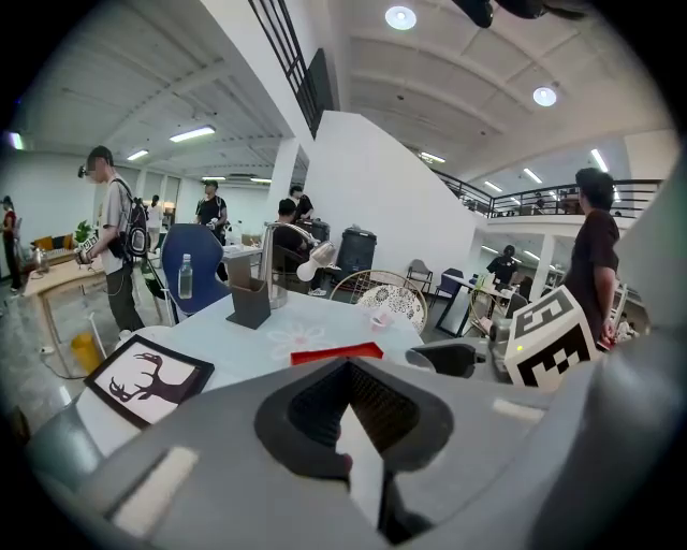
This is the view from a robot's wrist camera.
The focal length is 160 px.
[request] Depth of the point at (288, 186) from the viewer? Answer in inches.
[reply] 87.2 in
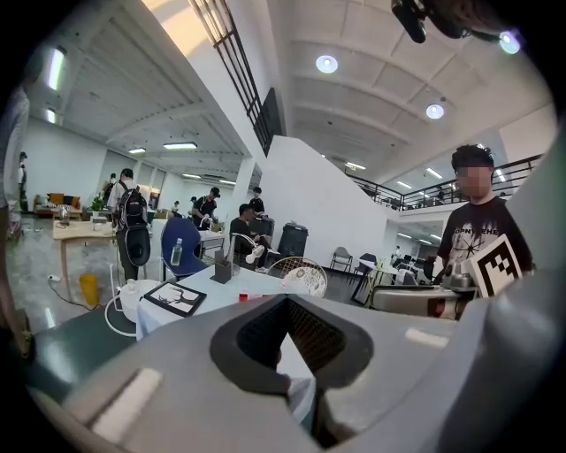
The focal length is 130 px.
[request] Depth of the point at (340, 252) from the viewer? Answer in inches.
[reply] 127.8 in
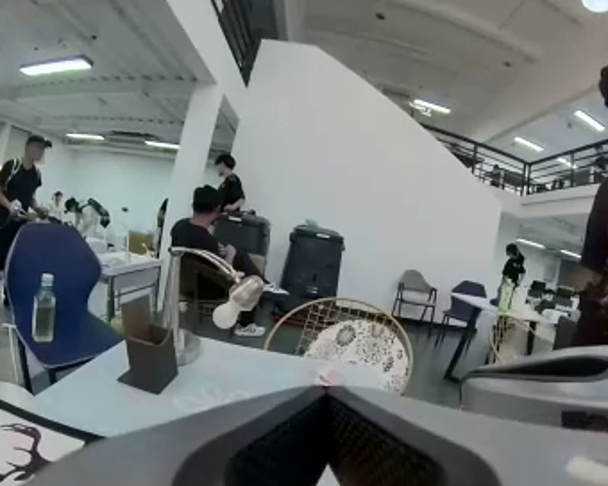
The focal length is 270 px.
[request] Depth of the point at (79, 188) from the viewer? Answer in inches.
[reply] 171.4 in
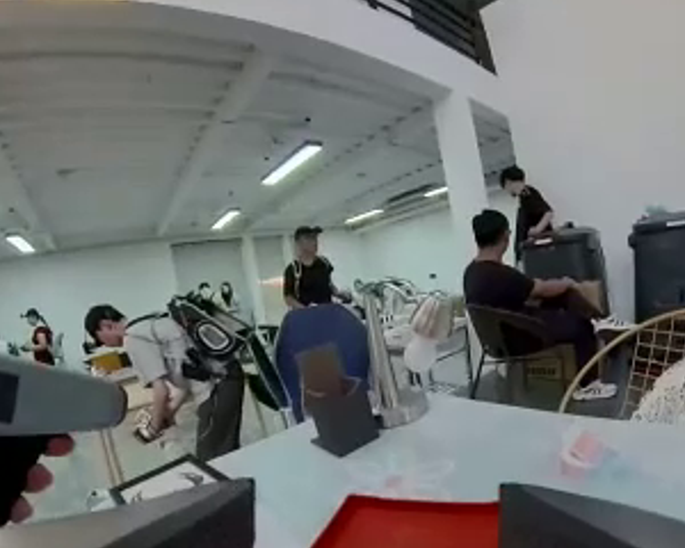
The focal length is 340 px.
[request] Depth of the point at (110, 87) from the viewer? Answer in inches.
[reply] 85.1 in
